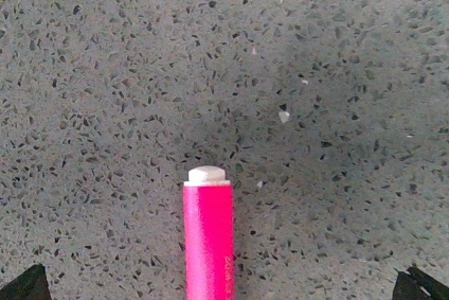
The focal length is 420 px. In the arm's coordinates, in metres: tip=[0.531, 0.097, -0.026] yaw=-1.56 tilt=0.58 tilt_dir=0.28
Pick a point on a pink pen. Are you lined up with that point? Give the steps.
Pink pen: pixel (211, 296)
Where the gripper would land: (221, 259)
Error right in the picture ≈ -0.003 m
Error up in the picture ≈ -0.012 m
Picture right, in the arm's axes = (cos(yaw), sin(yaw)) = (cos(-1.56), sin(-1.56)) = (0.011, -1.000)
Picture up, in the arm's axes = (-sin(yaw), cos(yaw)) = (1.000, 0.011)
Move = error right × picture right + error up × picture up = -0.003 × (0.011, -1.000) + (-0.012) × (1.000, 0.011) = (-0.012, 0.003) m
New position = tip + move = (0.531, 0.097) + (-0.012, 0.003) = (0.519, 0.100) m
Length of the move = √((-0.012)² + 0.003²) = 0.012 m
Lined up (within 0.02 m)? 0.012 < 0.02, so yes
